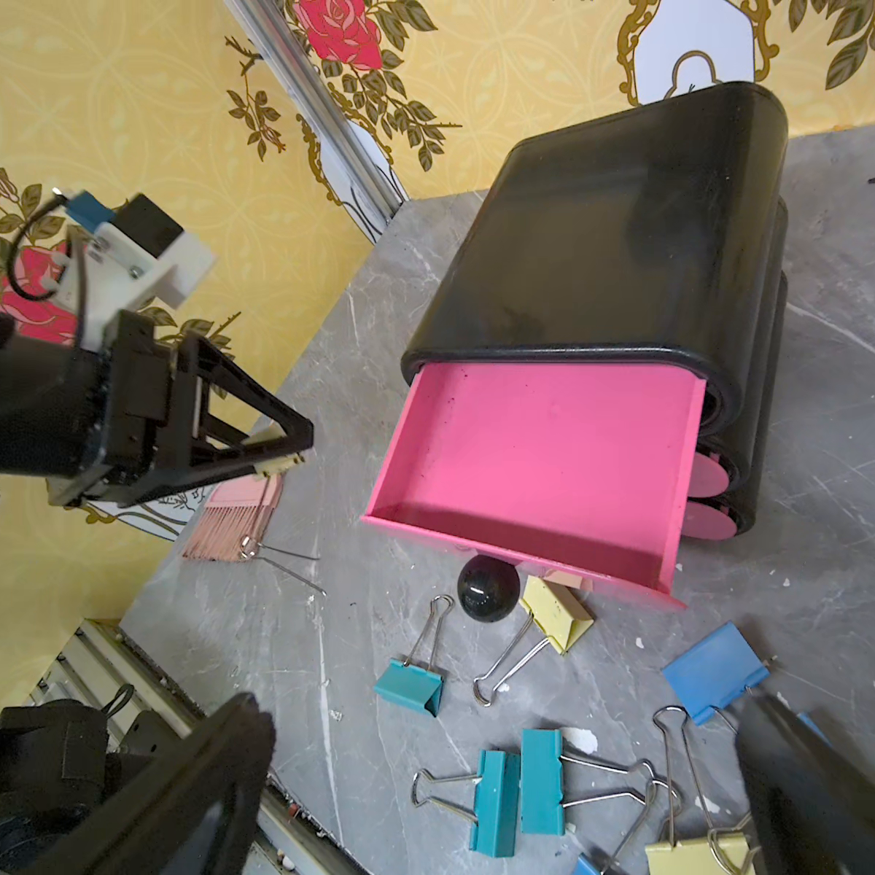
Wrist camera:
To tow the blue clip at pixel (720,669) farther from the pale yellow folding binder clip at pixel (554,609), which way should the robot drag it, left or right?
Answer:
right
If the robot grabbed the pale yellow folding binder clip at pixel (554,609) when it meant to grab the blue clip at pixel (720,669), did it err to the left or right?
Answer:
left
